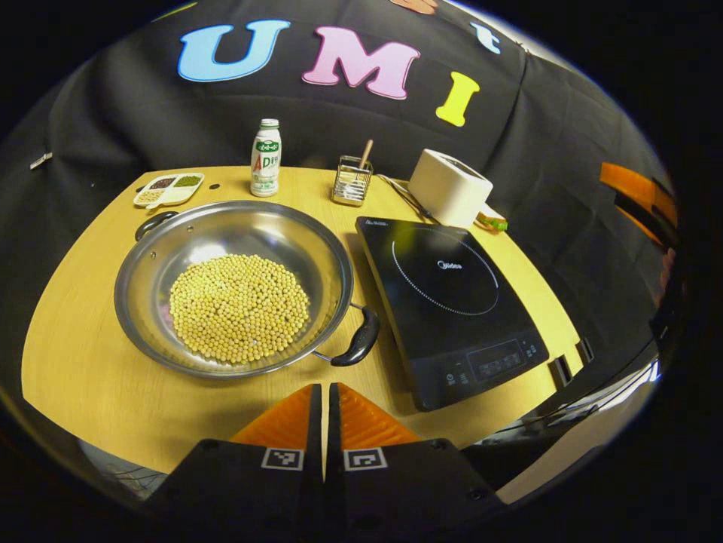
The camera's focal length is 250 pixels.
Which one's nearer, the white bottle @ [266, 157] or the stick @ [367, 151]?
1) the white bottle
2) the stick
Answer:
1) the white bottle
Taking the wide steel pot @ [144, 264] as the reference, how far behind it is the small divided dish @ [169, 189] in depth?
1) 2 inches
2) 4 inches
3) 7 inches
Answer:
3) 7 inches
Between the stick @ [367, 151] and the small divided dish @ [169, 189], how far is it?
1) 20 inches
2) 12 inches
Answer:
1) 20 inches
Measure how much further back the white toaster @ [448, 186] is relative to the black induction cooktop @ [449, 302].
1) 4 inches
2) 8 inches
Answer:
2) 8 inches
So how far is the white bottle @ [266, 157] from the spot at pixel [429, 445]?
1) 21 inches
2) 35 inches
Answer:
1) 21 inches
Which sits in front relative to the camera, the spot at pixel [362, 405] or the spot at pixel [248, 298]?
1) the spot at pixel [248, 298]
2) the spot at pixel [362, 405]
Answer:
2) the spot at pixel [362, 405]
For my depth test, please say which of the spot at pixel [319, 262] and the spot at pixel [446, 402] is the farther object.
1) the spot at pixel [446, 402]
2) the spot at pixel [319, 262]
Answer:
2) the spot at pixel [319, 262]
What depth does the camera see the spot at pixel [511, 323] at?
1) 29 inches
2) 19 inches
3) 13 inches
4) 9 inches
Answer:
3) 13 inches
